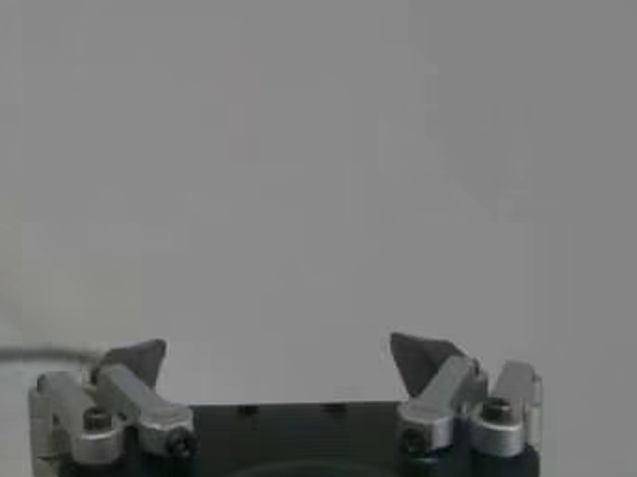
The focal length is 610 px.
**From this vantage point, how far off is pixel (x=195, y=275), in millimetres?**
484 mm

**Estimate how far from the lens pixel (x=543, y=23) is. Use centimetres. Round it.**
37 cm

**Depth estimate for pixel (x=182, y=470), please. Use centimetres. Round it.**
14 cm

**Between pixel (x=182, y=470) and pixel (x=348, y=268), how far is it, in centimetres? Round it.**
31 cm

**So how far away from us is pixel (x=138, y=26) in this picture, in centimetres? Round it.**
46 cm

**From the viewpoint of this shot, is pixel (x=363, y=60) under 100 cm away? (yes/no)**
yes

